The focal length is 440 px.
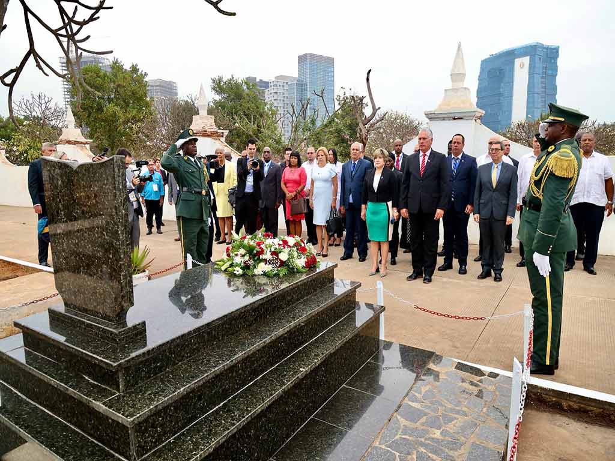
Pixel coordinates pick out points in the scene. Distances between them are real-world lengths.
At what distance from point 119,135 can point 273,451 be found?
32.6 meters

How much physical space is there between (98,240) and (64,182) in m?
0.47

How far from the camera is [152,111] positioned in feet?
108

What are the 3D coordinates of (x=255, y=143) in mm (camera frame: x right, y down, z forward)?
(-1017, -1699, 8570)

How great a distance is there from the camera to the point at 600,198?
6.44 metres

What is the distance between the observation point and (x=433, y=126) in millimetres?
8672

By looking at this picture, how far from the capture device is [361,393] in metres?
3.44

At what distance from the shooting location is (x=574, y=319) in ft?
15.8

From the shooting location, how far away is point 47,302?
546cm

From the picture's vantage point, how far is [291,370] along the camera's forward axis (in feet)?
9.98

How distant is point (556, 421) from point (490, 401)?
465 mm

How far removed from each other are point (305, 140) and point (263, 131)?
2.12 meters

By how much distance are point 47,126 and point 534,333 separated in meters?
31.4

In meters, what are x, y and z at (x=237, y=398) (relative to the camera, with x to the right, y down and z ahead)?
(-0.43, 1.04, 2.71)

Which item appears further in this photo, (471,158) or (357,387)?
(471,158)

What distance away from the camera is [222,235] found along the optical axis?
975 cm

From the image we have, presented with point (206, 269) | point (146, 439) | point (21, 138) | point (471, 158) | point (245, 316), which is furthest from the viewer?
point (21, 138)

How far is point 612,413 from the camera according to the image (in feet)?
10.3

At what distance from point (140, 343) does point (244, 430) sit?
0.78 m

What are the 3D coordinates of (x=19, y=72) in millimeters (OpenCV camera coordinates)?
(-1879, -1032, 2855)

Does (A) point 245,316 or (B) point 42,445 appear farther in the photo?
(A) point 245,316

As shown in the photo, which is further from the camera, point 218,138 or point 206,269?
point 218,138

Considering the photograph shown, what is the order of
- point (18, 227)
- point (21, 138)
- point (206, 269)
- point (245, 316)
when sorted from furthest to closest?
point (21, 138)
point (18, 227)
point (206, 269)
point (245, 316)
